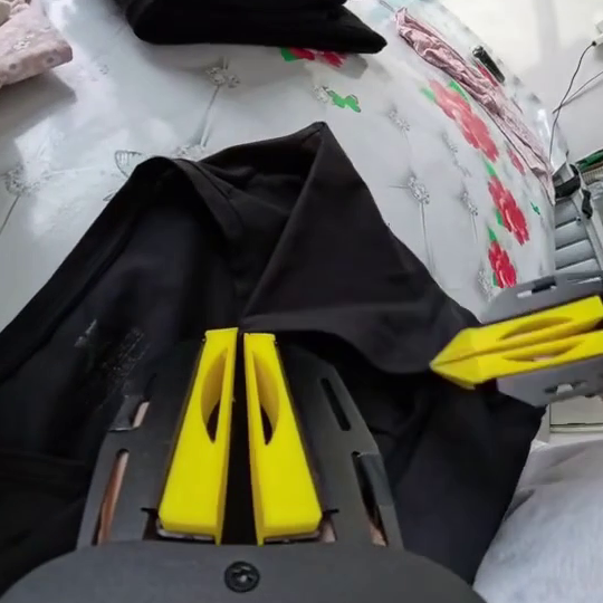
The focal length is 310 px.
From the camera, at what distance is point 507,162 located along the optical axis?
66.4 centimetres

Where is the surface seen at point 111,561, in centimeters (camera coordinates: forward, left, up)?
(3.8, 3.3, -4.8)

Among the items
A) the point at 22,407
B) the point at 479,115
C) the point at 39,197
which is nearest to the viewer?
the point at 22,407

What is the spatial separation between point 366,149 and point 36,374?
387 mm

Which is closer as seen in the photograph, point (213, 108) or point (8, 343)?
point (8, 343)

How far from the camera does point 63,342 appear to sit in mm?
143

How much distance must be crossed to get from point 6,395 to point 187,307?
12.3 centimetres

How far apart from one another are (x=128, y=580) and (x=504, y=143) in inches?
40.27

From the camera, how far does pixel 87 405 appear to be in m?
0.145

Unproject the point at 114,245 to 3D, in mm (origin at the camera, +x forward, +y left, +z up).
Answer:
(174, 116, 38)

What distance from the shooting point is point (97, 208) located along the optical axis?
188mm

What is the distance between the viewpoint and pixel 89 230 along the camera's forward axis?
0.167 metres

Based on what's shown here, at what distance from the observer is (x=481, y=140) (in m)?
0.613

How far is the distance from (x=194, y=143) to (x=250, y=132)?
2.34 inches

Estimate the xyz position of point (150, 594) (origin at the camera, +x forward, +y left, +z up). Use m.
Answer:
(0.035, 0.024, -0.051)

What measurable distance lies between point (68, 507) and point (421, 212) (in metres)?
0.432

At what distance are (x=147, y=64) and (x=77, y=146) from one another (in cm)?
13.8

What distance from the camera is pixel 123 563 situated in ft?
0.125

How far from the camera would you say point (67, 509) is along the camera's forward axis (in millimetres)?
118

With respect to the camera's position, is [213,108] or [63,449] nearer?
[63,449]

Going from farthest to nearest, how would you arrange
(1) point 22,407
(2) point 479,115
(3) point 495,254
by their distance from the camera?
(2) point 479,115
(3) point 495,254
(1) point 22,407

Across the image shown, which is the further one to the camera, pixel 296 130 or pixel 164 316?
pixel 296 130

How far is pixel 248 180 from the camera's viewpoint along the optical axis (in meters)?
0.238
